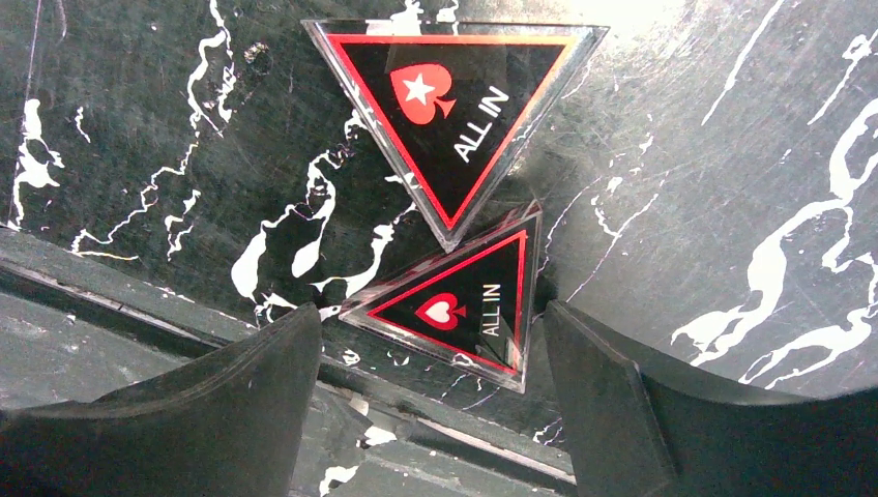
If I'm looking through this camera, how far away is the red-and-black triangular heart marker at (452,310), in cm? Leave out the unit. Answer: 14.5
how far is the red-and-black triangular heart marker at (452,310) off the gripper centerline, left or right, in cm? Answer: 0.6 right
